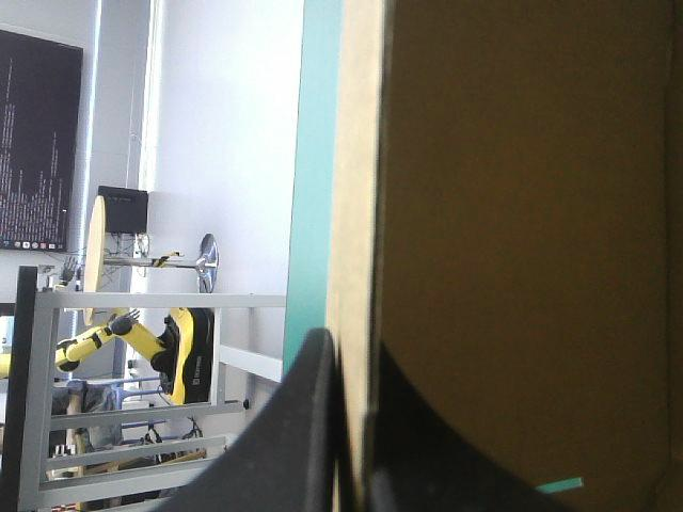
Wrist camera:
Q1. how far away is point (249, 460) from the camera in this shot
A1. It's about 70 millimeters away.

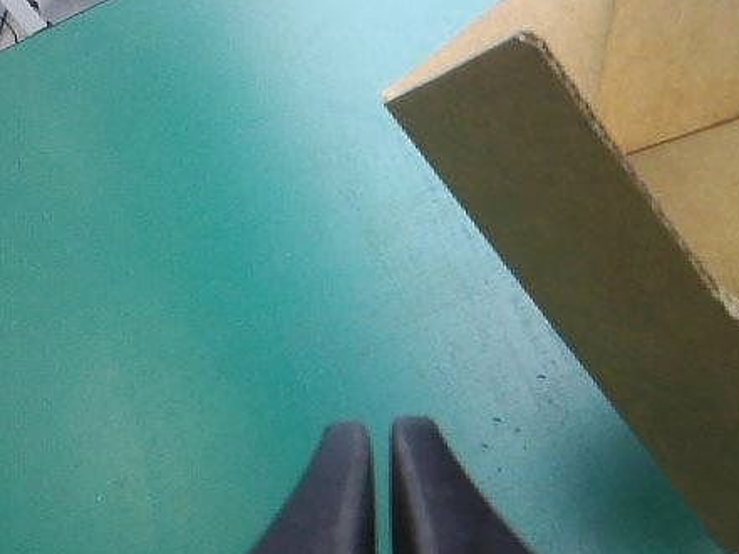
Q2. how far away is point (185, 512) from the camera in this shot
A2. It's about 421 millimeters away.

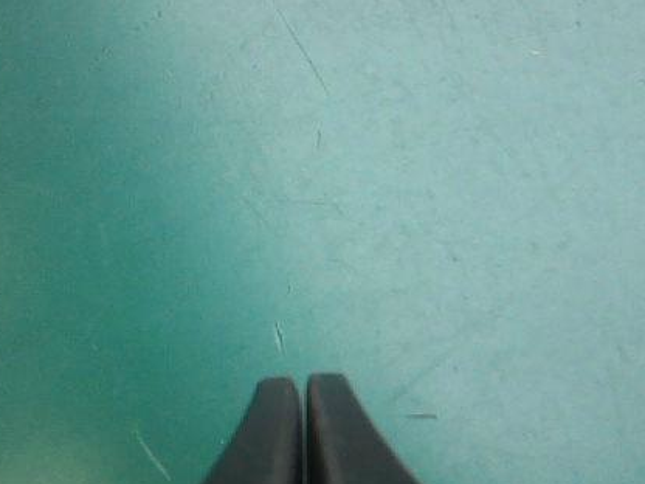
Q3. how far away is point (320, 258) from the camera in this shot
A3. It's about 260 millimeters away.

